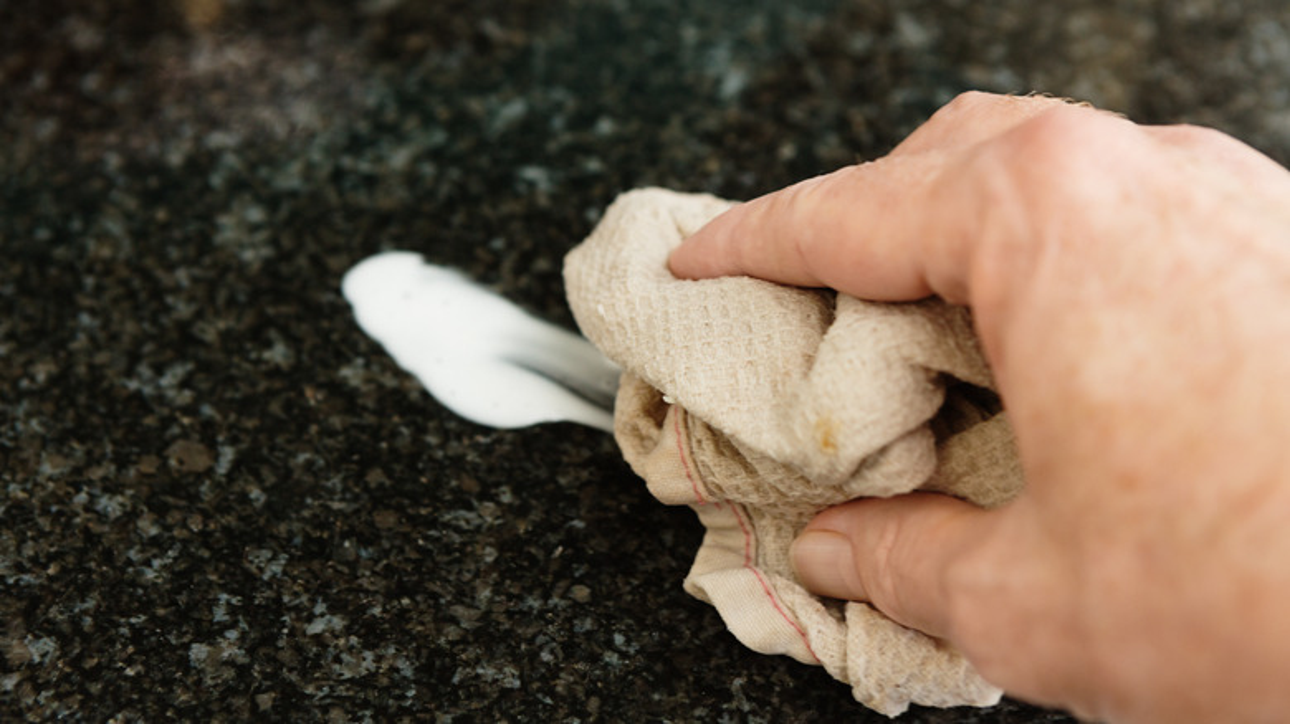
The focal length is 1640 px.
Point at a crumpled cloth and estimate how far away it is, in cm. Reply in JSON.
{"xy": [788, 432], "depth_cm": 31.4}
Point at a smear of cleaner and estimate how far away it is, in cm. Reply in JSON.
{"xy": [480, 347], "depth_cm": 40.8}
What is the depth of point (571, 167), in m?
0.450
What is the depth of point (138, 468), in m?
0.372
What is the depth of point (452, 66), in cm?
47.6
